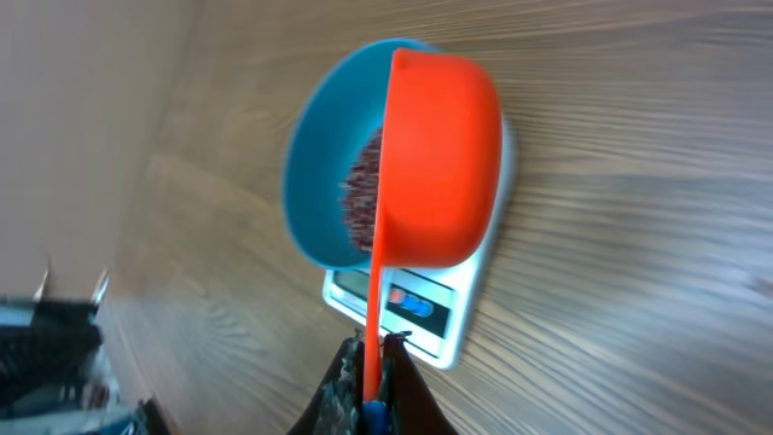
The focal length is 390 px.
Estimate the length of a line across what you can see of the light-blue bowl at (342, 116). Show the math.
Physical size ~ 16.6 cm
Edge pixels: (310, 259), (379, 41)
Apparent size = sqrt((379 - 310)**2 + (259 - 41)**2) = 229 px
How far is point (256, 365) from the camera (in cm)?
46.3
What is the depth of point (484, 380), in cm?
28.5
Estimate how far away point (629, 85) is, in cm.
26.5
